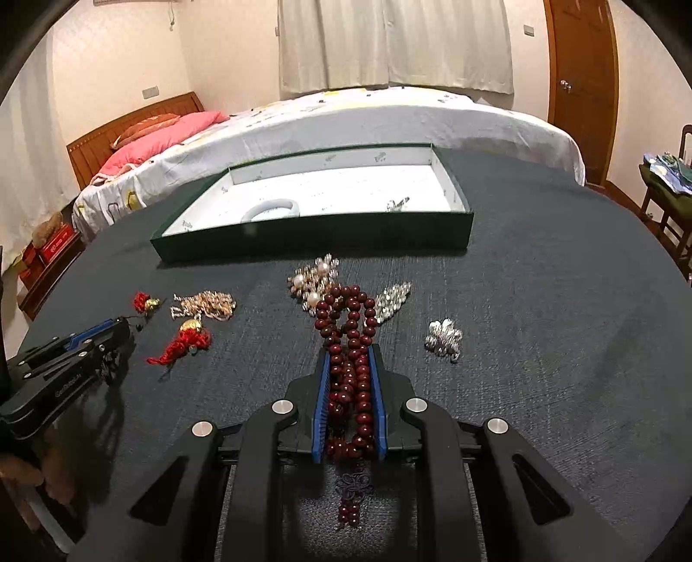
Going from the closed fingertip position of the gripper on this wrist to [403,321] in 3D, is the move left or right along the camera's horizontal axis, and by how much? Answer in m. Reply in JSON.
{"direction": "right", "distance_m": 0.032}

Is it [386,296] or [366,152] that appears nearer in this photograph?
[386,296]

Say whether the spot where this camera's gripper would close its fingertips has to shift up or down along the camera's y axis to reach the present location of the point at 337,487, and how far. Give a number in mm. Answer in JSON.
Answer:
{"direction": "down", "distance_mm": 54}

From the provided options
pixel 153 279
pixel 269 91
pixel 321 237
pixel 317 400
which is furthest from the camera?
pixel 269 91

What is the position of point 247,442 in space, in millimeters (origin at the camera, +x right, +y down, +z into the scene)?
(-28, 41, 60)

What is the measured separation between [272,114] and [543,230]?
1005mm

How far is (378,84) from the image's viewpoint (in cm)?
139.1

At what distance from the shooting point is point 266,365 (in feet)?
0.49

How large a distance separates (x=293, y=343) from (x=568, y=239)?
0.27 m

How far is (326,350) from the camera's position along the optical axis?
0.11 m

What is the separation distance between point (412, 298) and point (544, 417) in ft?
0.37

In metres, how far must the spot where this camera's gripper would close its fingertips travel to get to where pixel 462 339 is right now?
0.07

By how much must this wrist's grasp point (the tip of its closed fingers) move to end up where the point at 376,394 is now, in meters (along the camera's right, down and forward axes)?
(0.008, -0.001, -0.042)

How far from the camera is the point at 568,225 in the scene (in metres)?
0.22

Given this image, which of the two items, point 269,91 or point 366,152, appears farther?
point 269,91

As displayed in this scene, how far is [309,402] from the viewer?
0.08 meters

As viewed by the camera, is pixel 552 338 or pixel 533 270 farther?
pixel 533 270

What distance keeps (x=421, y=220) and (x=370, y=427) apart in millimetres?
149

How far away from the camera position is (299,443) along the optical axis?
0.214 feet

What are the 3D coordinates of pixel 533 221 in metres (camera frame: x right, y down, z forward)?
(0.193, -0.072, 0.224)

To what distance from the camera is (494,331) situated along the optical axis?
0.477ft

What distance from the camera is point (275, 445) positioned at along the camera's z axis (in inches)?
2.41

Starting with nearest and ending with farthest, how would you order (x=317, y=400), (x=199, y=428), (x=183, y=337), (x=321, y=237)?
(x=199, y=428), (x=317, y=400), (x=183, y=337), (x=321, y=237)

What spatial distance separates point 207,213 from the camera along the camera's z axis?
0.33 meters

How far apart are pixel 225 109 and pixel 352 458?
246.5 cm

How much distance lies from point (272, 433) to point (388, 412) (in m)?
0.04

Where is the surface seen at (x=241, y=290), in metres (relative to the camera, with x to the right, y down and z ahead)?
(-0.087, 0.000, 0.202)
